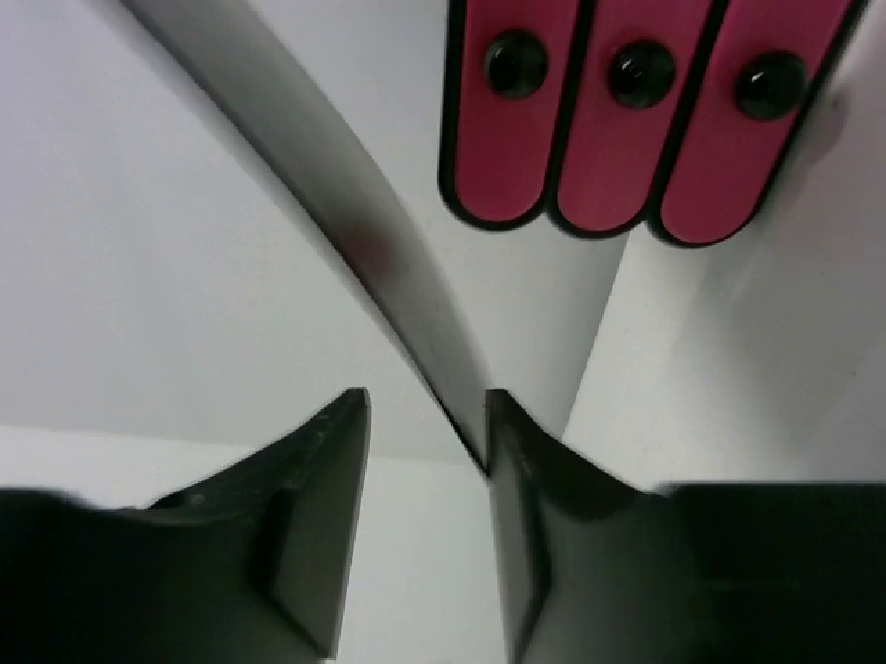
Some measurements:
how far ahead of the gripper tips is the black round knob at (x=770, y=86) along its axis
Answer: About 15.3 cm, forward only.
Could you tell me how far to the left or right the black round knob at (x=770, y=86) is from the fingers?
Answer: Around 14.8 cm to the right.
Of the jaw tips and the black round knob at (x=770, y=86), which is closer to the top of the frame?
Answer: The black round knob at (x=770, y=86) is closer to the top edge than the jaw tips.
